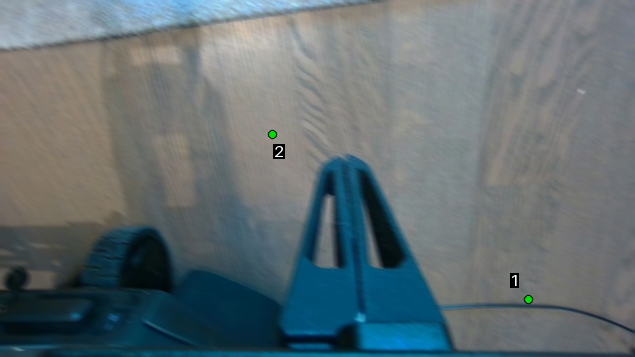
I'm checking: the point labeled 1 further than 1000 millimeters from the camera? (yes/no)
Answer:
No
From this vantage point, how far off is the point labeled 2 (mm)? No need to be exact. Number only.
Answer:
465
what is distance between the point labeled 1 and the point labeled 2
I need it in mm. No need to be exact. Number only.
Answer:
531
